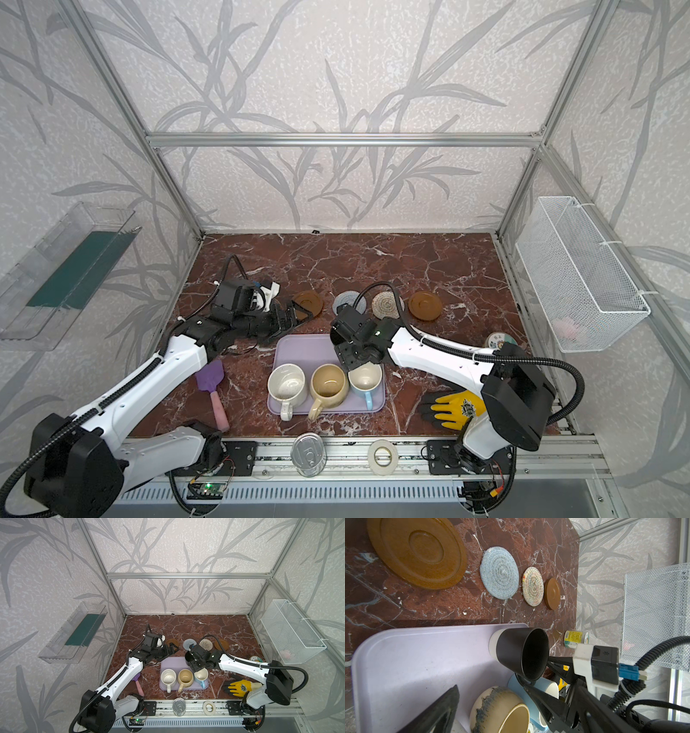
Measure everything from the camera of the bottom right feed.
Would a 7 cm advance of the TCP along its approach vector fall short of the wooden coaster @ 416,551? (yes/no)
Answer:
yes
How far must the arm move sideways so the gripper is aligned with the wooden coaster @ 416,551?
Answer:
It's 13.3 cm to the left.
